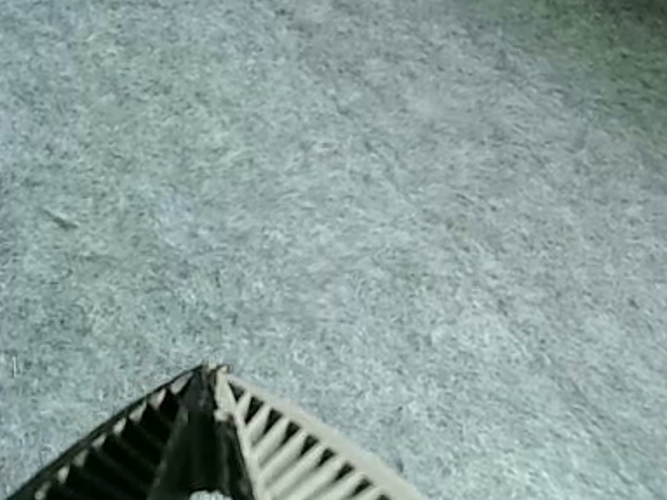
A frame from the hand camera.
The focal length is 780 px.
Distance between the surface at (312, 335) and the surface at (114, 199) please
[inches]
They're about 3.0 inches apart.
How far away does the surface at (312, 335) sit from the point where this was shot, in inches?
That's 9.2 inches.
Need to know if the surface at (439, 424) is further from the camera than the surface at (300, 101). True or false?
false
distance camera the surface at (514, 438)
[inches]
Depth: 9.2 inches.
